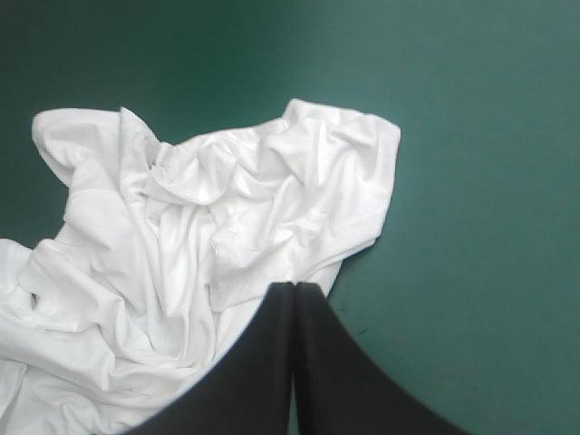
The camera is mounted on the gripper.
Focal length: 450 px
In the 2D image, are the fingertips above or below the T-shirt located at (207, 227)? Below.
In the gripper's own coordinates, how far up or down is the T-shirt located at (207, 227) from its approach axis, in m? Down by 0.095 m.
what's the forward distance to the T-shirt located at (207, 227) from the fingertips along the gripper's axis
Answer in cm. 26.5 cm.
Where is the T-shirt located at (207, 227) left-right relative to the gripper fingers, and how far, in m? Left by 0.075 m.
